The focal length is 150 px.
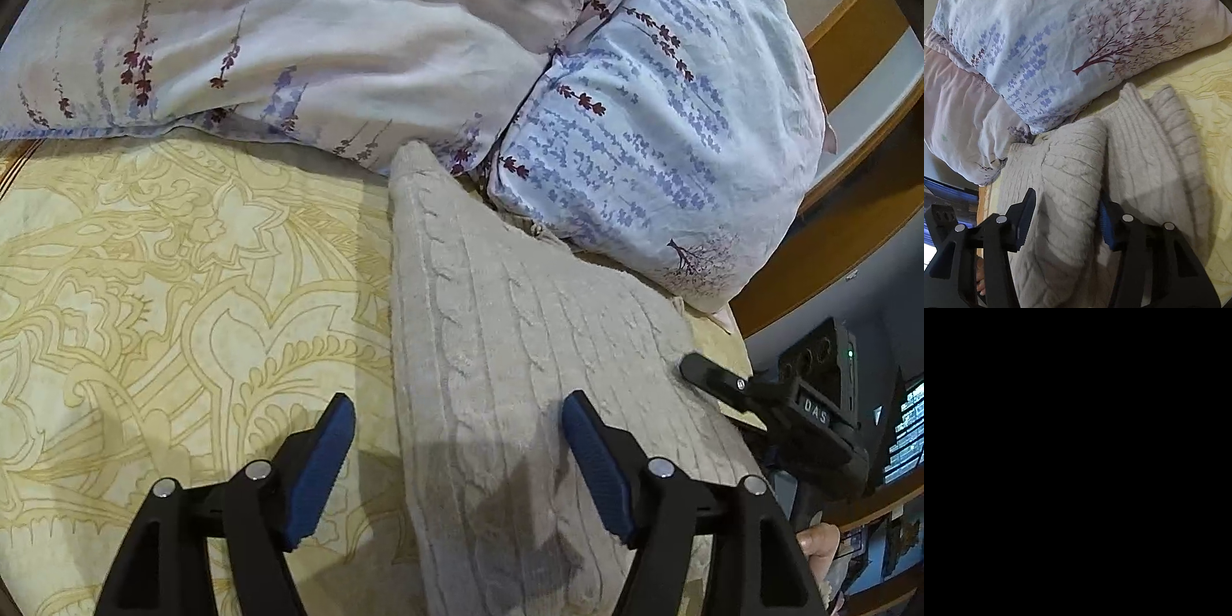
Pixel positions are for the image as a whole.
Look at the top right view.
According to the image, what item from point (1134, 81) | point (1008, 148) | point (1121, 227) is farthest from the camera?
point (1008, 148)

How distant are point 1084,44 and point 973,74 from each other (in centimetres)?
21.9

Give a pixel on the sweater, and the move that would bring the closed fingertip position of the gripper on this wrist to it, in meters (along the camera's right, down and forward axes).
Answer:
(1147,146), offset (0.063, -0.041, -0.028)

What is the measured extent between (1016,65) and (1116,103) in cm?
12.5

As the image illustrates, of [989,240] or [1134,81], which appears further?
[1134,81]

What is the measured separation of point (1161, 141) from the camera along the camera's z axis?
9.2 centimetres

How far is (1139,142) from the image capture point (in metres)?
0.11

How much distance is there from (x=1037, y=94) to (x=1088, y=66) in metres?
0.07

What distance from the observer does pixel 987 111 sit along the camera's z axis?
0.807ft

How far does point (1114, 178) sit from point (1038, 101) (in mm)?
133

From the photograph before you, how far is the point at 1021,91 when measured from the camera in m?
0.17

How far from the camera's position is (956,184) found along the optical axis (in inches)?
30.94

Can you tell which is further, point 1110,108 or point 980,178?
point 980,178

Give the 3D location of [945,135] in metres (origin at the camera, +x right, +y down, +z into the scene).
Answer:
(-0.328, -0.048, 0.249)

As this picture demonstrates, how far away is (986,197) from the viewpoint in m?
0.48

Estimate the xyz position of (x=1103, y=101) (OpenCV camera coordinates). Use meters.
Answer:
(0.034, -0.068, 0.178)

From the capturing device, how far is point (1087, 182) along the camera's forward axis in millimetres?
104

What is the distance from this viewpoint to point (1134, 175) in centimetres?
10.4
